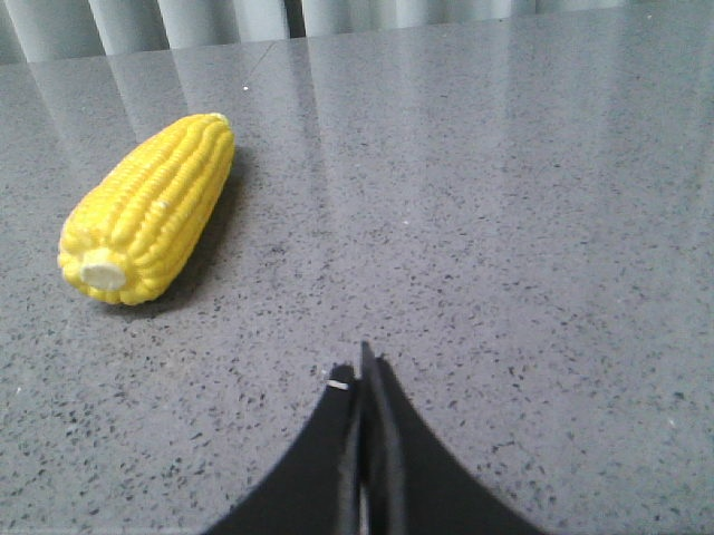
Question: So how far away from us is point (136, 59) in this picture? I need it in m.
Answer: 0.673

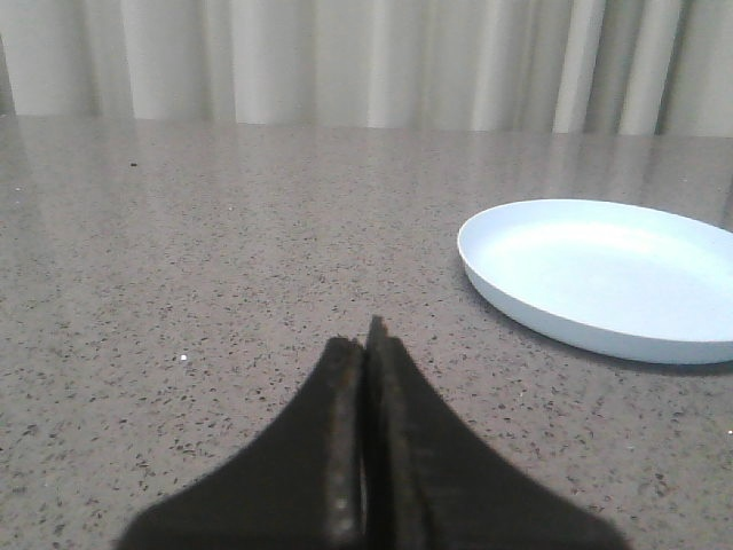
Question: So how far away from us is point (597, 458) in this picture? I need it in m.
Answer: 0.209

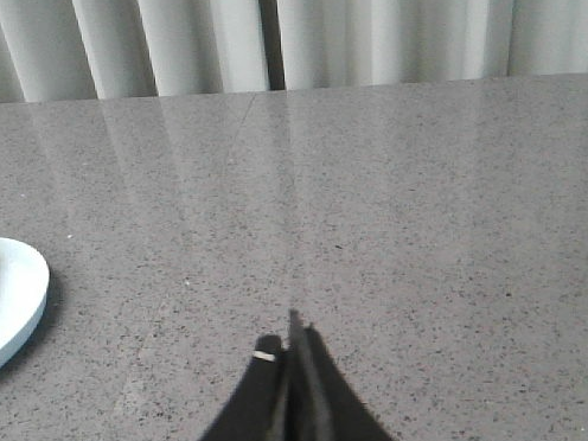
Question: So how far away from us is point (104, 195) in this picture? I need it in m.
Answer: 0.561

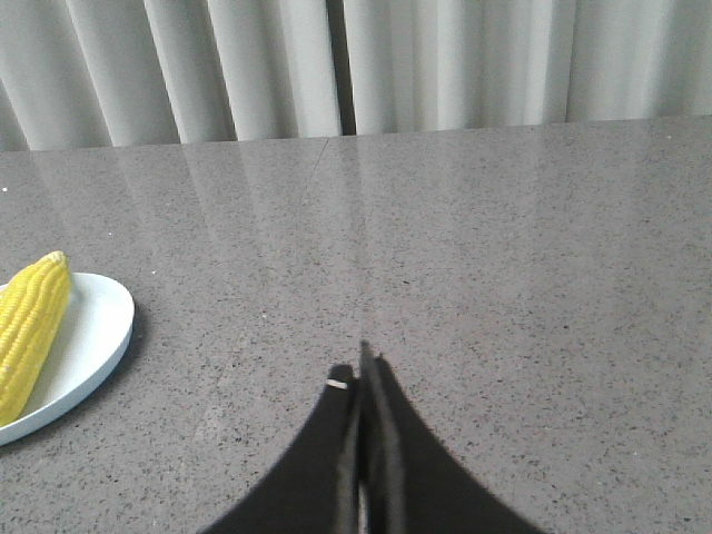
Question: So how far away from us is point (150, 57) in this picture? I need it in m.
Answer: 0.778

